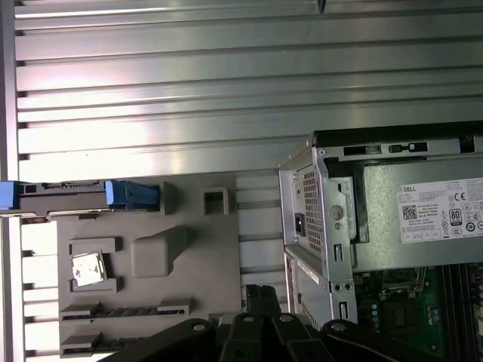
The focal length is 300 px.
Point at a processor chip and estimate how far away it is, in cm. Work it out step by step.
Location: (87, 265)
Endpoints: (72, 272), (103, 265)
Apparent size = √((103 − 72)² + (272 − 265)²) = 32 px
True size ≈ 3.6 cm
Depth = focal length × true size ÷ apparent size = 300 × 3.6 ÷ 32 = 33.8 cm
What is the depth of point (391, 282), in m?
0.35
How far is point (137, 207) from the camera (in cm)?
26.1
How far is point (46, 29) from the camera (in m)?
0.38
